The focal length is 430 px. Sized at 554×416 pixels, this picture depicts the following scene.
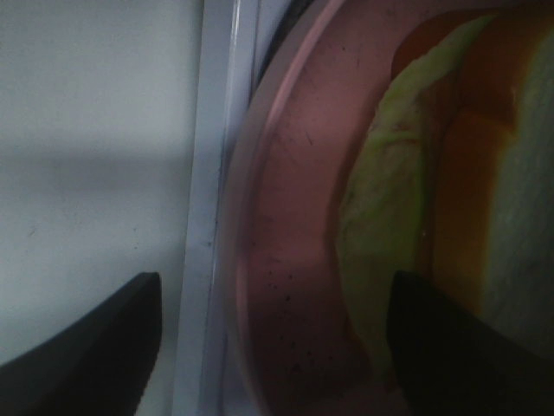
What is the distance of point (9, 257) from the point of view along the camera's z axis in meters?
0.16

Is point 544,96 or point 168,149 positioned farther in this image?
point 168,149

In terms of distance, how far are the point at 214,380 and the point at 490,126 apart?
12.8cm

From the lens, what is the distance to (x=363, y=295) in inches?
6.07

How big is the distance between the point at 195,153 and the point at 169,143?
0.078 feet

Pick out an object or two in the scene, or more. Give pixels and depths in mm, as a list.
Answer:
- pink plate (295,217): 149 mm
- sandwich (450,172): 142 mm

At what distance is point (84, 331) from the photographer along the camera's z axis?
0.277 feet

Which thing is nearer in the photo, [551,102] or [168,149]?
[551,102]

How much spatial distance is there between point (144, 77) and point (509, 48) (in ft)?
0.42

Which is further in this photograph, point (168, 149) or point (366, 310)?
point (168, 149)

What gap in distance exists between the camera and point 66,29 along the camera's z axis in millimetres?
155

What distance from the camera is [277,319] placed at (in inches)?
6.06

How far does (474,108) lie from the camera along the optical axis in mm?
137

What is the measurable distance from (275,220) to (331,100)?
0.148 ft

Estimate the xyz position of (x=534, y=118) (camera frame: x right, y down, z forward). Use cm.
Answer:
(7.7, -2.2, 13.0)

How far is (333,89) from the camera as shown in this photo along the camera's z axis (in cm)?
14.7

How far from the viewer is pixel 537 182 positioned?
13.8 cm

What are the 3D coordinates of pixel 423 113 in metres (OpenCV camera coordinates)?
(0.050, -0.027, 0.149)
